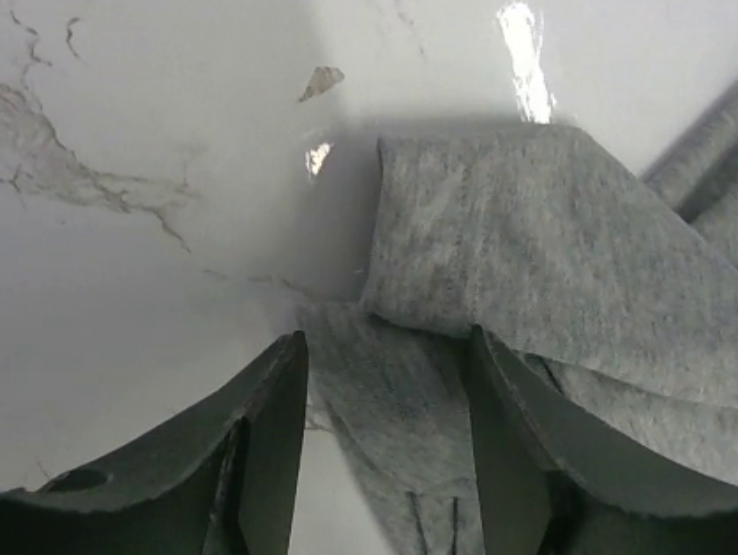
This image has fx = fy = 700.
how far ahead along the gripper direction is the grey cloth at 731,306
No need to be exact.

2 centimetres

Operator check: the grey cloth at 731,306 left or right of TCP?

right

